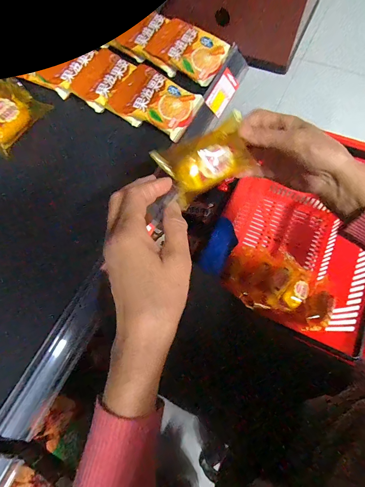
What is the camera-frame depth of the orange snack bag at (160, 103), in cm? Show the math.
Edge pixels: (118, 84), (189, 124)
True span parallel to the image plane ≈ 13.2 cm
Span in pixels = √((189 - 118)² + (124 - 84)²) = 81 px
Focal length ≈ 260 px
Depth = focal length · true span / span in pixels = 260 · 13.2 / 81 = 42.4 cm
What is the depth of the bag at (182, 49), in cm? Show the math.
Edge pixels: (156, 32), (219, 68)
True span parallel to the image plane ≈ 12.9 cm
Span in pixels = √((219 - 156)² + (68 - 32)²) = 73 px
Depth = focal length · true span / span in pixels = 260 · 12.9 / 73 = 45.9 cm
